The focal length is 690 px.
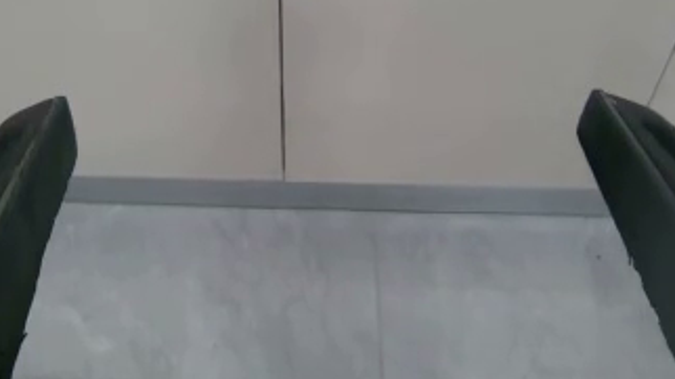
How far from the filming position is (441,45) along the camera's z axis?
724 millimetres

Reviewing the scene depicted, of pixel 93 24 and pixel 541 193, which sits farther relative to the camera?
pixel 541 193

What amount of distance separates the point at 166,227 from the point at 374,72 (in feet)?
1.34

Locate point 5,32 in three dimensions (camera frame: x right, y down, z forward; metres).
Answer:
(-0.355, -0.169, 0.690)

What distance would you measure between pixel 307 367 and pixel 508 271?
1.015 ft

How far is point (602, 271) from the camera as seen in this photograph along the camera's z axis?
96.5cm

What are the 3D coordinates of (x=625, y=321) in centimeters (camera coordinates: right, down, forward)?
(37.2, 16.9, 92.0)

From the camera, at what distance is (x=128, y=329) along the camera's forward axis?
34.31 inches

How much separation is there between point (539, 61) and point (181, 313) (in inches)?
21.27

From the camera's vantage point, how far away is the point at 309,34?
2.322 ft

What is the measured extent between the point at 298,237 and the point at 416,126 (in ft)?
0.86

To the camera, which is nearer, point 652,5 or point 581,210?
point 652,5

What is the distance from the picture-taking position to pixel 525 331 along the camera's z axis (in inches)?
35.62

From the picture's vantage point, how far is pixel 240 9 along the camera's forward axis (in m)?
0.68

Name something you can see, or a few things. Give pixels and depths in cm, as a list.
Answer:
- grey floor [305,319]: 89.7 cm

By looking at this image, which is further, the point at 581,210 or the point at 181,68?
the point at 581,210

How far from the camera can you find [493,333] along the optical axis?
90.0 centimetres

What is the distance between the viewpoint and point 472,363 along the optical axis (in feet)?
2.87
